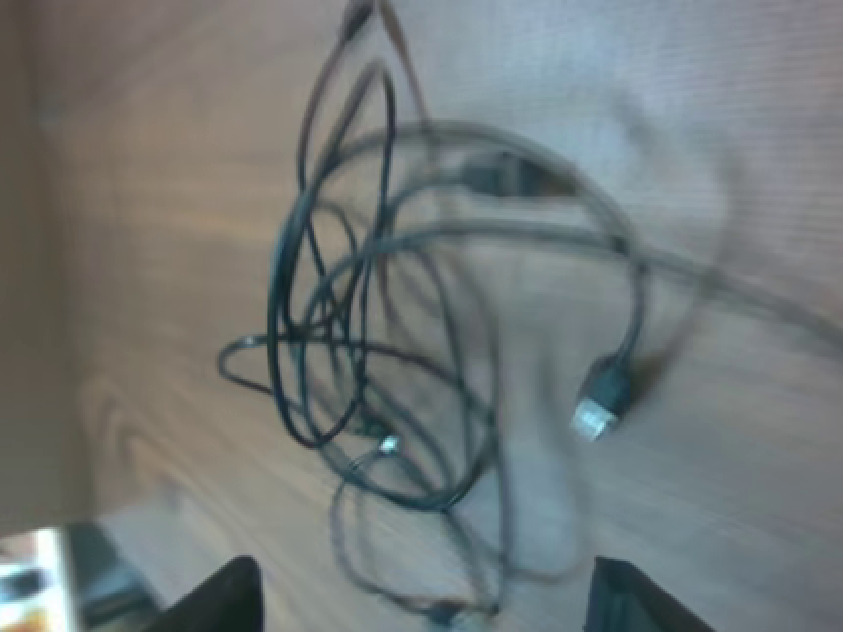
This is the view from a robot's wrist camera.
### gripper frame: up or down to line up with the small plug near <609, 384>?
Down

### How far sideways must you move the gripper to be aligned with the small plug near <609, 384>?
Right: 5.8 centimetres

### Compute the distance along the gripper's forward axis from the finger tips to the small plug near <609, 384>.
11.8 centimetres

